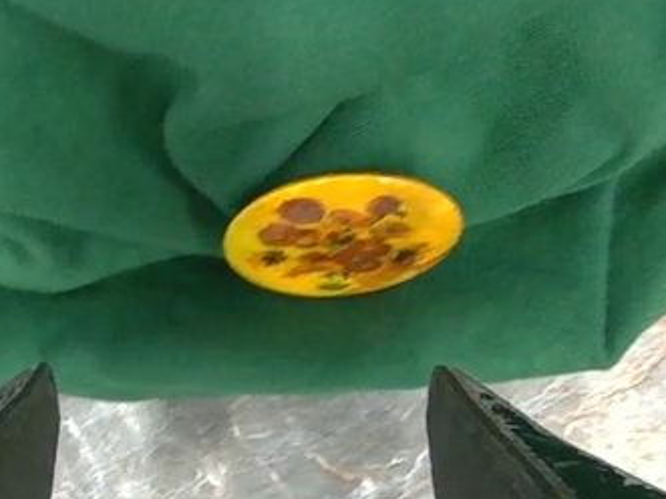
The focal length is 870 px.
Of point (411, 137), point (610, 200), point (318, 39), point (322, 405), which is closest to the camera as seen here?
point (318, 39)

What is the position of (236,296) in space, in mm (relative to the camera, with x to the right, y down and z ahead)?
(-20, 10, 177)

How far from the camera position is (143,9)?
0.417ft

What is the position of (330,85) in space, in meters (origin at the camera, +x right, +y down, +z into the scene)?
(-0.001, -0.025, 0.135)

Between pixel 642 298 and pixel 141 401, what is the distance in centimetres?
11.1

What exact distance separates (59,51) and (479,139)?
7.3 cm

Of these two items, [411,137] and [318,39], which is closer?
[318,39]

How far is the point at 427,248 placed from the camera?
0.537 feet

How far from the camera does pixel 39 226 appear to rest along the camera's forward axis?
6.47 inches

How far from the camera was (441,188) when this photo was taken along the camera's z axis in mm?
155

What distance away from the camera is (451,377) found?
0.14m

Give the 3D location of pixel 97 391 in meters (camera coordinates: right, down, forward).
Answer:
(-0.049, 0.030, 0.177)

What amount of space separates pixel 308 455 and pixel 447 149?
0.08 meters

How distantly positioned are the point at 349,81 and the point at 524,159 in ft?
0.13

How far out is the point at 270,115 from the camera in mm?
138

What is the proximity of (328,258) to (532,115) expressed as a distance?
0.04m

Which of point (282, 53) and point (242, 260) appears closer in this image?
point (282, 53)

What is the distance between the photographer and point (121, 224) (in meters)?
0.16

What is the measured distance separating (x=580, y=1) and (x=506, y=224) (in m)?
0.05

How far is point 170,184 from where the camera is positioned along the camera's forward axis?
6.19 inches

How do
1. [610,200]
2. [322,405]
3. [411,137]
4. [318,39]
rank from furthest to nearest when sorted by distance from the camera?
1. [322,405]
2. [610,200]
3. [411,137]
4. [318,39]

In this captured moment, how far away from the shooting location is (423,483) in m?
0.20

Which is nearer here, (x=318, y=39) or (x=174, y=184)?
(x=318, y=39)
